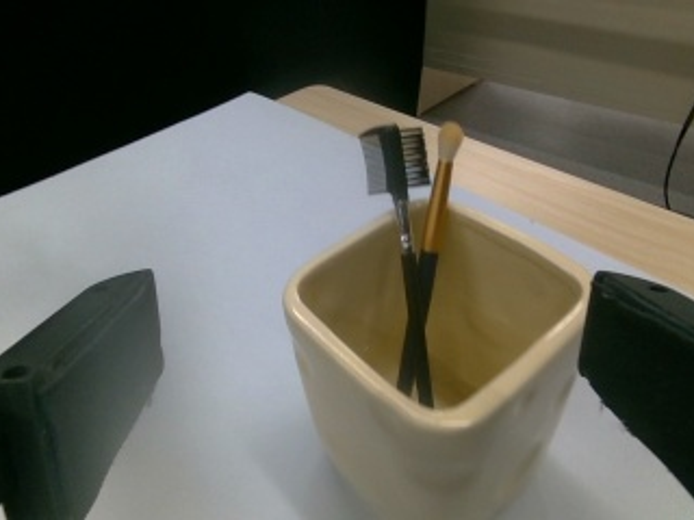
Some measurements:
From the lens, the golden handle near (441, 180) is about 18 cm away.
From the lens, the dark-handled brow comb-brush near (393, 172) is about 18 cm away.
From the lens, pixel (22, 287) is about 35 cm away.
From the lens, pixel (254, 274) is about 33 cm away.
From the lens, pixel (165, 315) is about 31 cm away.
